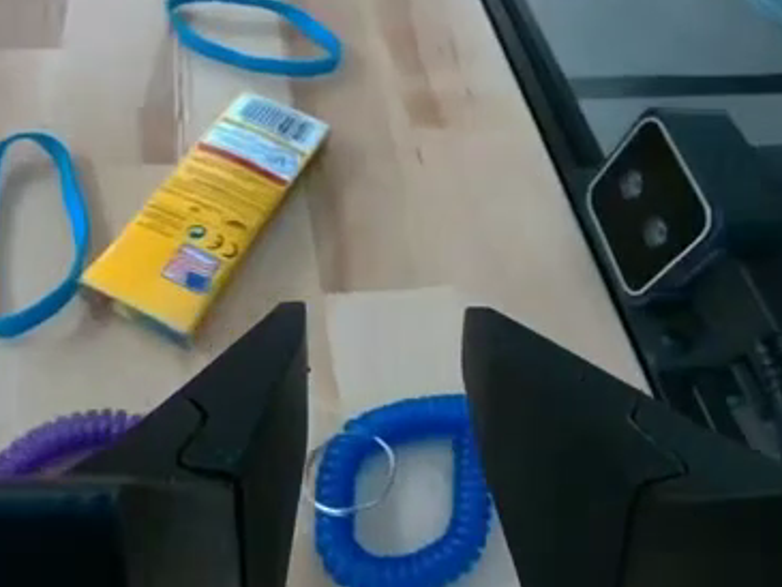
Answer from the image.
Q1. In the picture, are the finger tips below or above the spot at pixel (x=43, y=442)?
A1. above

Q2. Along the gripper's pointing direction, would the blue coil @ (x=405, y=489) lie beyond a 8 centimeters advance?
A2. no

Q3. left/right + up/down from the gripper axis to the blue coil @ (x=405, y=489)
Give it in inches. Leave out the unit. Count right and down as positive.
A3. (0.5, 2.9)

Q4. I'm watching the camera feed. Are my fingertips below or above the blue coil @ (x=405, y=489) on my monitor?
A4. above

